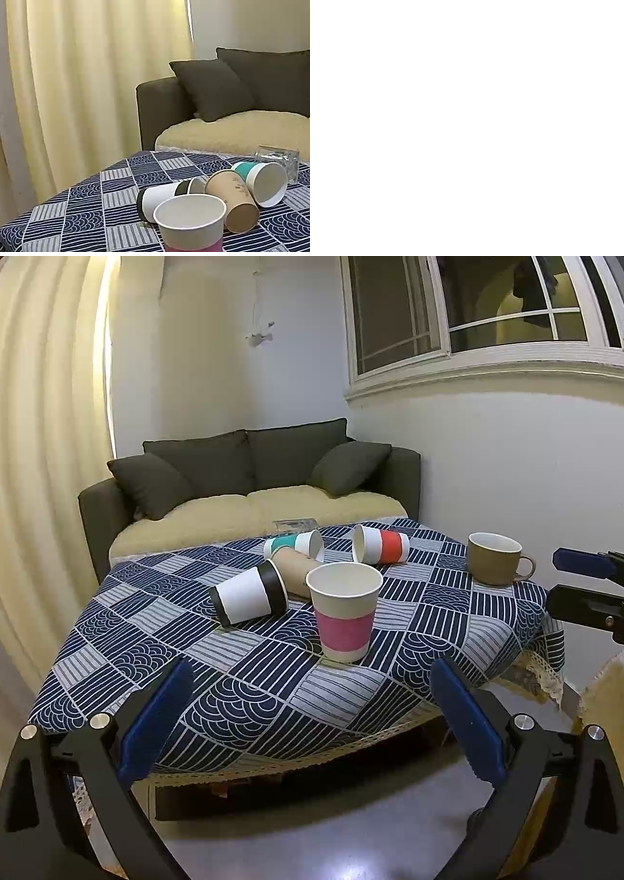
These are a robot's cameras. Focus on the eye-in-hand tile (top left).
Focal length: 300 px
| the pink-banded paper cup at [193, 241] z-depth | 25.5 centimeters |
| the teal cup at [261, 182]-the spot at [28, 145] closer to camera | the teal cup at [261, 182] |
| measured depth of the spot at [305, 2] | 137.0 centimeters |
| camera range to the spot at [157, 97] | 123.5 centimeters |
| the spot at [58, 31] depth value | 113.5 centimeters |
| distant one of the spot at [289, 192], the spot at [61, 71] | the spot at [61, 71] |
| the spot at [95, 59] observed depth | 131.6 centimeters |
